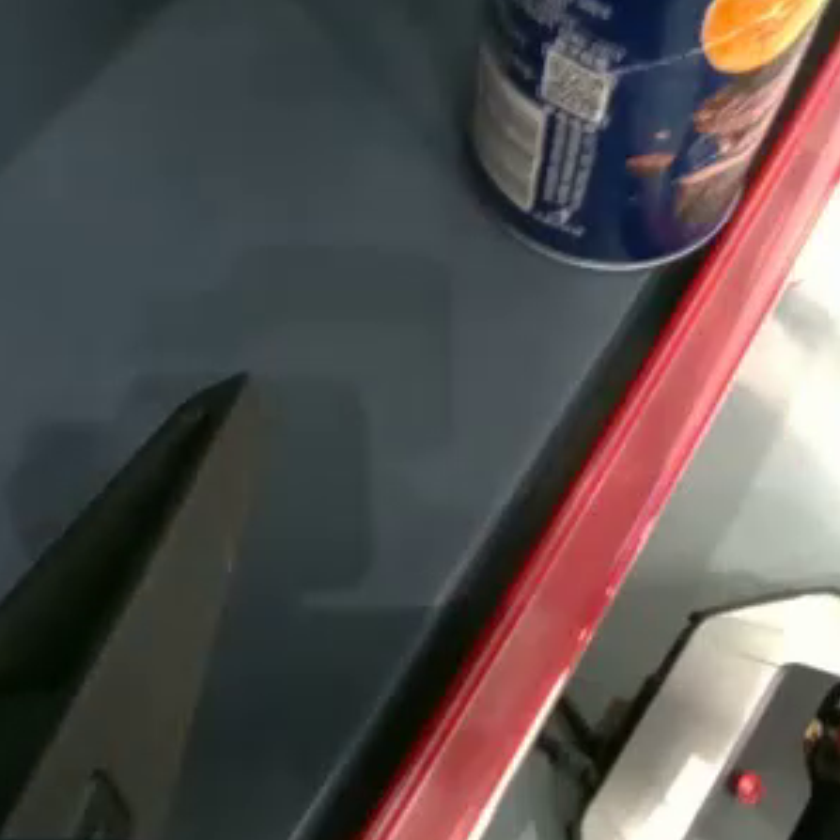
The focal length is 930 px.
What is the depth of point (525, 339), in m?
0.20
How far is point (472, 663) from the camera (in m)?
0.18
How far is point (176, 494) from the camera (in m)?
0.10
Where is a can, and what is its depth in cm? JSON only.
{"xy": [649, 23], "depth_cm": 14.4}
